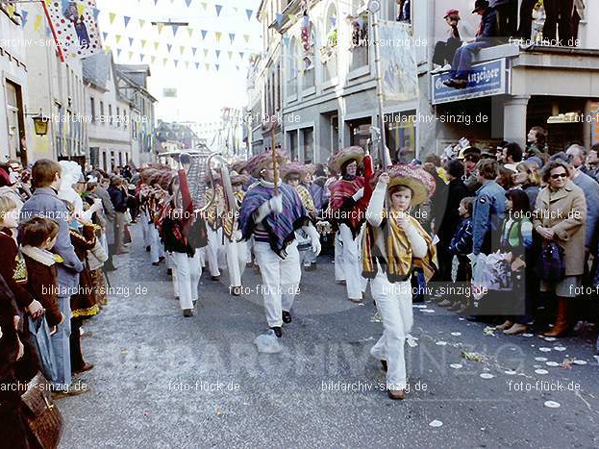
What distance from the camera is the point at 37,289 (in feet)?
12.6

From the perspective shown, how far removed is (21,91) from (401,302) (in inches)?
535

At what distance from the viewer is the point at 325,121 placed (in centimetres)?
2111

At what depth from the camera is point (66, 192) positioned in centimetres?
615

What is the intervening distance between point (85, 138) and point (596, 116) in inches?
943

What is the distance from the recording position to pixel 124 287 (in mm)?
8419

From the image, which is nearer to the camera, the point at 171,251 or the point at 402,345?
the point at 402,345

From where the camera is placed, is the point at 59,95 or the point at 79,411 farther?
the point at 59,95

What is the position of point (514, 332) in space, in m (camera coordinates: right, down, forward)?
(2.30, 1.15, 5.62)

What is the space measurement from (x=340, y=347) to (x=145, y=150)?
4936 centimetres

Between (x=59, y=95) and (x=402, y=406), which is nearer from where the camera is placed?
(x=402, y=406)

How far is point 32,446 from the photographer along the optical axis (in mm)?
2266

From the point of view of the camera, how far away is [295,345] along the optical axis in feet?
17.9

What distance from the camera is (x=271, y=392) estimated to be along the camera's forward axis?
432cm

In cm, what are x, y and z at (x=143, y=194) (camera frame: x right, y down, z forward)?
(-308, -59, 1058)

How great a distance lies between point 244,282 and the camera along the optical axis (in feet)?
28.3

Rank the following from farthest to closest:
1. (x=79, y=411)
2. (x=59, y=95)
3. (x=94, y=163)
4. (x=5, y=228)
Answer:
(x=94, y=163)
(x=59, y=95)
(x=79, y=411)
(x=5, y=228)

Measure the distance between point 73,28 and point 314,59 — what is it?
11440mm

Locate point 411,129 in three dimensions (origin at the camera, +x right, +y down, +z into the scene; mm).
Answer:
(2917, -2466, 13715)

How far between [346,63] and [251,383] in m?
14.8

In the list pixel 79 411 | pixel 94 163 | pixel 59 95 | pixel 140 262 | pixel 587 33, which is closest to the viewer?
pixel 79 411

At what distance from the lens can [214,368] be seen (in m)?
4.87

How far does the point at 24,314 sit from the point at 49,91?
62.0 ft
